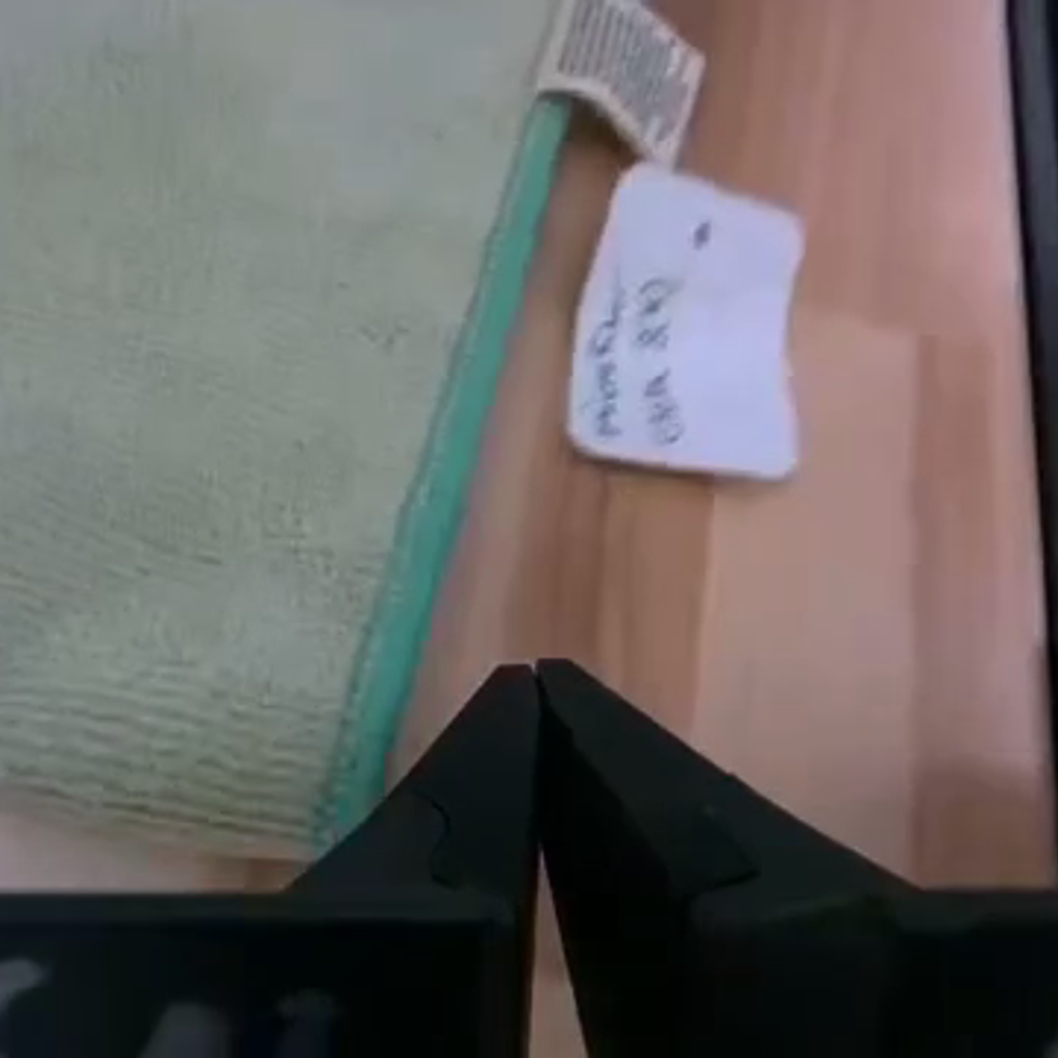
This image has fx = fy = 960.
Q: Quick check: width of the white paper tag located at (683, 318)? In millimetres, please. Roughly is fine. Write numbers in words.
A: Thirty-four millimetres
